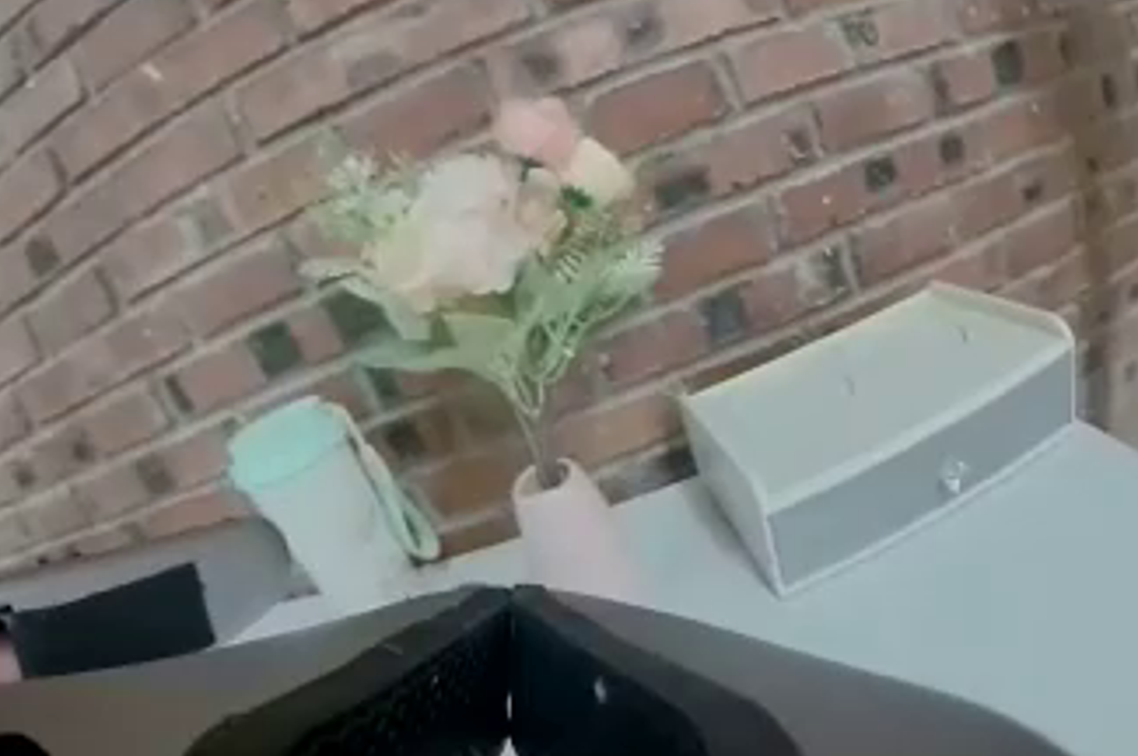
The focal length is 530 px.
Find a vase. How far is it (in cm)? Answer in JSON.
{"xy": [576, 547], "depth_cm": 27.5}
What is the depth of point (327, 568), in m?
0.36
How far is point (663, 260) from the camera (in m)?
0.40
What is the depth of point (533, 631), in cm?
9.3
